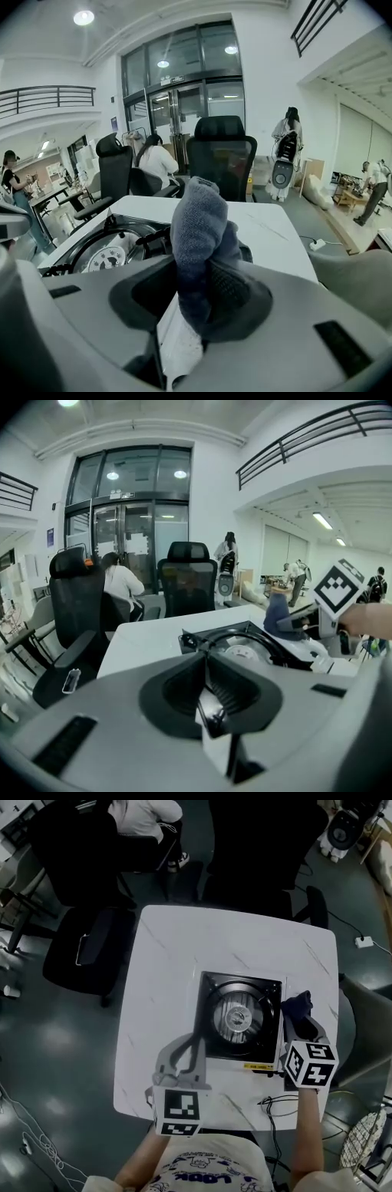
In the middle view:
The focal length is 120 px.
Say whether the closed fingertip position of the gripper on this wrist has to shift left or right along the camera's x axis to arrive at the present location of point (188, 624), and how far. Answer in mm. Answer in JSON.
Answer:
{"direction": "left", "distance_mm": 49}

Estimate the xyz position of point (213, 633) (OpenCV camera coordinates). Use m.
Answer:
(0.041, 0.091, 0.270)

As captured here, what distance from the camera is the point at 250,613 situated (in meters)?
0.526

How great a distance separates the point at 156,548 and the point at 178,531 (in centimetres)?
75.0

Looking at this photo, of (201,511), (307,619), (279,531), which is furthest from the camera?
(279,531)

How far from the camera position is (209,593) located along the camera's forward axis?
3.384ft

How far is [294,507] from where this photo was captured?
6.291ft

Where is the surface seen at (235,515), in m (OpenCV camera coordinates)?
(1.057, -2.266, 2.701)

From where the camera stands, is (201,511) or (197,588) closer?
(197,588)

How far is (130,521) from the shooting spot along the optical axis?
2450mm

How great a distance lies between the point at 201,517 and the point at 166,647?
310.8cm

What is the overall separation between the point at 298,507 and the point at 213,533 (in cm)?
244.1

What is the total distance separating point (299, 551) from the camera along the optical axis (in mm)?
3667

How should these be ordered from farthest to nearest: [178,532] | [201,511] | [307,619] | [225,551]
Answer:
[178,532], [201,511], [225,551], [307,619]

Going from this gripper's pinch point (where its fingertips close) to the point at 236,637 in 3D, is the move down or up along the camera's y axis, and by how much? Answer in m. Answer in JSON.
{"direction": "down", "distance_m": 0.047}

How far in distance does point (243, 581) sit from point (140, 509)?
3346 millimetres

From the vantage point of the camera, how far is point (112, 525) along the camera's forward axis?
233.7cm

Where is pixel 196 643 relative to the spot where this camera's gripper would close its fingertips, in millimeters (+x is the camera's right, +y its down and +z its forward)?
(-19, 51, 135)

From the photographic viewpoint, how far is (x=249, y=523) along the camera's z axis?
2.854 meters

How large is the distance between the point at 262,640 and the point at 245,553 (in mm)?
3455

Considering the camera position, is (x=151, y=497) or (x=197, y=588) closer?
(x=197, y=588)

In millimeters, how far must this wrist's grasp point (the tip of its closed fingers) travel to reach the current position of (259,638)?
190

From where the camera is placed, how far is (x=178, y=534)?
2.860m

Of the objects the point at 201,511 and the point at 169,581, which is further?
the point at 201,511

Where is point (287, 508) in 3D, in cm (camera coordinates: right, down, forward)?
(246.8, -246.1, 213.9)

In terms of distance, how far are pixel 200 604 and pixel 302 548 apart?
19.021 ft

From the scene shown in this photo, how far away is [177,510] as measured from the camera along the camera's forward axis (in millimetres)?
2642
